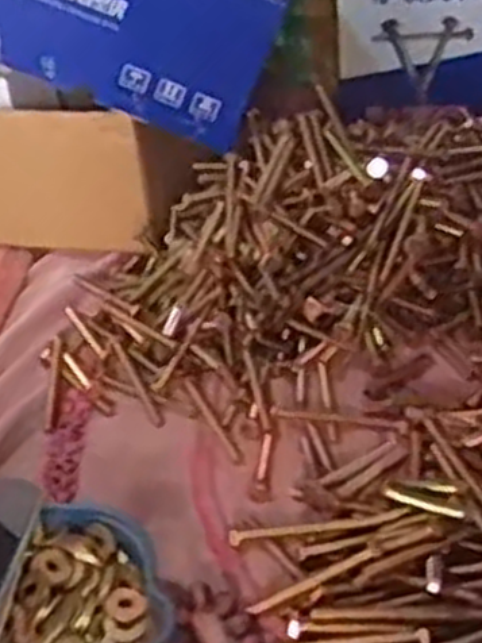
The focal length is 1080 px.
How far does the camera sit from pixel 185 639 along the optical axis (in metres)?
0.719

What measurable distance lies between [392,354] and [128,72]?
350mm

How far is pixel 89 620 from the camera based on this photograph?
0.675 meters

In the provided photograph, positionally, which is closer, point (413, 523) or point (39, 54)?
point (413, 523)

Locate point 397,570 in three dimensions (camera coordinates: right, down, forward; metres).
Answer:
(0.104, 0.163, 0.746)

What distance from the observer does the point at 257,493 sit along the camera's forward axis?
83.6 centimetres

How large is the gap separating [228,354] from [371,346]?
12.8 cm

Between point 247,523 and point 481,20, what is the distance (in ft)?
2.041

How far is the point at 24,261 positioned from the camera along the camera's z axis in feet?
3.644

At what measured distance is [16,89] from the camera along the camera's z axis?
104.8 cm

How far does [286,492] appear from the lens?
2.723 feet

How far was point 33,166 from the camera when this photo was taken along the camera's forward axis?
1062 millimetres

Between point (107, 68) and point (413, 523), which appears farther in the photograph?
point (107, 68)

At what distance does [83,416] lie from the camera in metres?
0.910

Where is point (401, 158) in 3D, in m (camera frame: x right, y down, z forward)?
(0.146, -0.147, 0.966)

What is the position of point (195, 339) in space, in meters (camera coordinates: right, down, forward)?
(-0.040, 0.015, 0.951)

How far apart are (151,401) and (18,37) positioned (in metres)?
0.352

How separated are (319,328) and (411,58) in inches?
14.67

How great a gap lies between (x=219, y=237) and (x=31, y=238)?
0.850 feet

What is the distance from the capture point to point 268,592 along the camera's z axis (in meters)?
0.755
